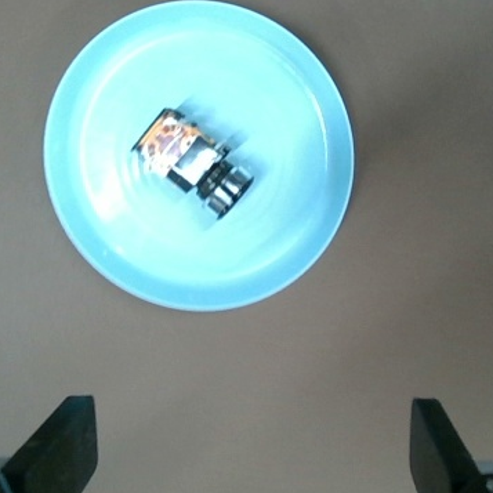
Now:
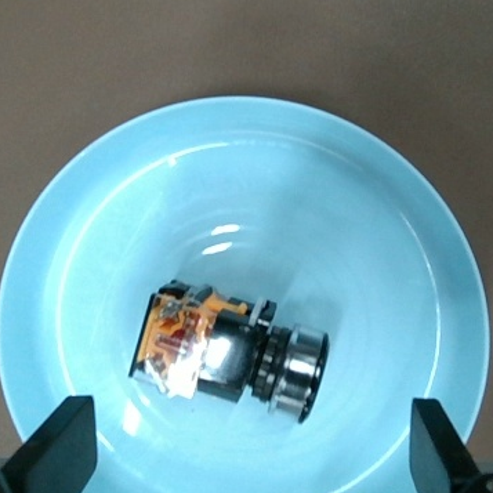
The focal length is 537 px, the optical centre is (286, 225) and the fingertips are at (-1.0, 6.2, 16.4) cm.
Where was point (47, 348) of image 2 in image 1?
[80, 118]
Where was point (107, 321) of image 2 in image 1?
[125, 115]
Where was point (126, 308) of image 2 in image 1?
[139, 113]
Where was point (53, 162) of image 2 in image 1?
[125, 4]
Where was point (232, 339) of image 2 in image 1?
[202, 153]
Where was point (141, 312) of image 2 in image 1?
[153, 116]
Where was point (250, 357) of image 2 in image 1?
[206, 169]
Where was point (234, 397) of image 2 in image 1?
[186, 189]
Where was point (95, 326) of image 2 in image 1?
[116, 116]
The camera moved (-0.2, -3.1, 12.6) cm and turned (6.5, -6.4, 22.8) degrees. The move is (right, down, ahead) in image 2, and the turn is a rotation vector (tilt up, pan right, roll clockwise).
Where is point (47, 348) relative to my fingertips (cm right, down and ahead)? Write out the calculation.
Same point in image 1: (80, 118)
Lens distortion: small
Corrected for the turn = (80, 118) rotated by (-6.5, 6.4, -22.8) degrees = (134, 254)
Disparity in y = 254 − 348 = -94 px
Pixels from centre = 254 − 225 = 29 px
Depth = (focal length × move down − pixels from centre × move ahead) / disparity = (537 × (-3.1) − 29 × 12.6) / (-94) = (-1664.7 − 365.4) / (-94) = -2030.1 / (-94) = 21.6 cm
Right of the camera = (x − centre x) × depth / focal length = (47 − 286) × 21.6 / 537 = -9.6 cm
Down from the camera = (y − centre y) × depth / focal length = (348 − 225) × 21.6 / 537 = 4.9 cm
Offset = (right, down, depth) − fingertips = (-9.6, 4.9, 21.6) − (-1.0, 6.2, 16.4) = (-8.6, -1.3, 5.2) cm
Is that point where the fingertips would close? no
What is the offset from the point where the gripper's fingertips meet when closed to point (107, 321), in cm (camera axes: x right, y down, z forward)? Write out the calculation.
Same point in image 1: (125, 115)
Lens distortion: small
Corrected for the turn = (125, 115) rotated by (-6.5, 6.4, -22.8) degrees = (172, 234)
Disparity in y = 234 − 321 = -87 px
Pixels from centre = 234 − 225 = 9 px
Depth = (focal length × move down − pixels from centre × move ahead) / disparity = (537 × (-3.1) − 9 × 12.6) / (-87) = (-1664.7 − 113.4) / (-87) = -1778.1 / (-87) = 20.4 cm
Right of the camera = (x − centre x) × depth / focal length = (107 − 286) × 20.4 / 537 = -6.8 cm
Down from the camera = (y − centre y) × depth / focal length = (321 − 225) × 20.4 / 537 = 3.6 cm
Offset = (right, down, depth) − fingertips = (-6.8, 3.6, 20.4) − (-1.0, 6.2, 16.4) = (-5.8, -2.6, 4.0) cm
Is that point where the fingertips would close? no
